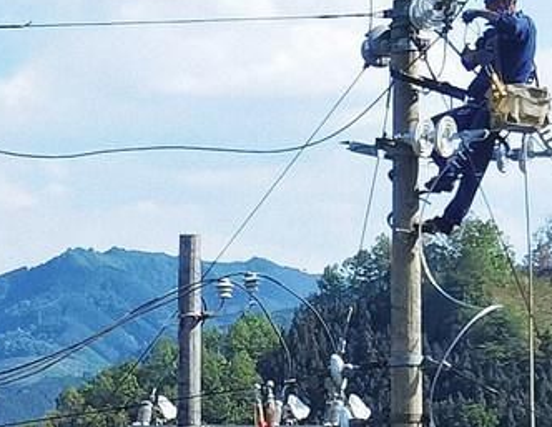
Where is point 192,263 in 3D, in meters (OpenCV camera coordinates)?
(-0.83, 0.50, 22.71)

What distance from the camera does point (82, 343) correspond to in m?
28.1

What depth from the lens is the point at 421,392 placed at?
1394 centimetres

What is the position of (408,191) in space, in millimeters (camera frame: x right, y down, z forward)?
(825, -135, 14212)

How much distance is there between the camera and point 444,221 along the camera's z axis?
14465mm

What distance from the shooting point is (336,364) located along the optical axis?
60.4 ft

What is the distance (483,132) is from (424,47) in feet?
2.37

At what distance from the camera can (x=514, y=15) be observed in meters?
15.2

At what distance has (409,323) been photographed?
556 inches

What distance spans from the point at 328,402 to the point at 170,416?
2.39 metres

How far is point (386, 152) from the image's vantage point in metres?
14.3

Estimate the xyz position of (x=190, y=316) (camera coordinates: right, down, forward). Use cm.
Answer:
(-85, 102, 2256)

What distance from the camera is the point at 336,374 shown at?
60.9 feet

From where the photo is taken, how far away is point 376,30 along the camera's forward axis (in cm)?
1476
